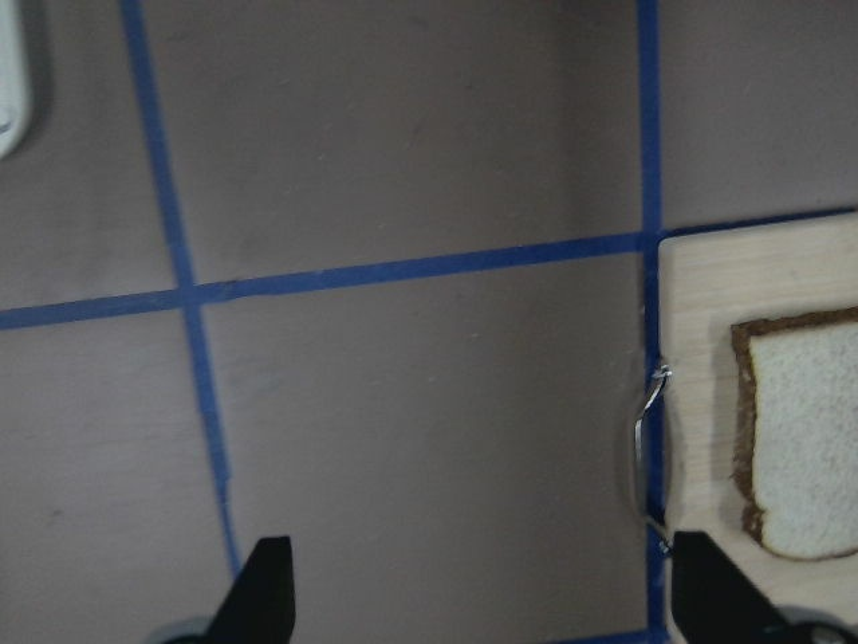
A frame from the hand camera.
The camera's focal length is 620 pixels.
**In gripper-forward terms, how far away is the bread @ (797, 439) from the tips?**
Approx. 16.0 centimeters.

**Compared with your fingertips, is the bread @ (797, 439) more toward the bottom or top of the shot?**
The bread @ (797, 439) is closer to the top edge than the fingertips.

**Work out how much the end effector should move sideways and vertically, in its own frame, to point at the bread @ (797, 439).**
Aligning the claw with the bread @ (797, 439) in the gripper frame takes 17.6 centimeters to the right and 2.1 centimeters down.

